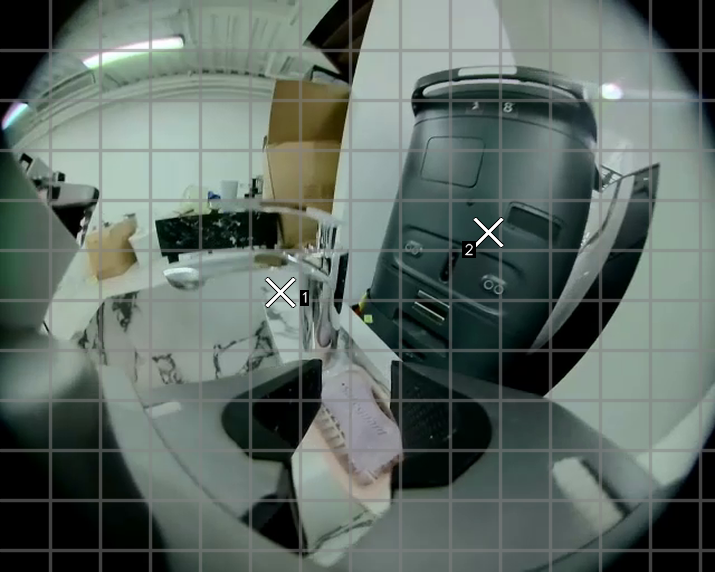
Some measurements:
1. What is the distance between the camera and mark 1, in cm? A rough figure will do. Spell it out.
Thirty-one centimetres
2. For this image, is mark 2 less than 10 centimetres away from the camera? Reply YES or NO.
NO
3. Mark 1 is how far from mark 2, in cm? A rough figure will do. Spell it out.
Forty-five centimetres
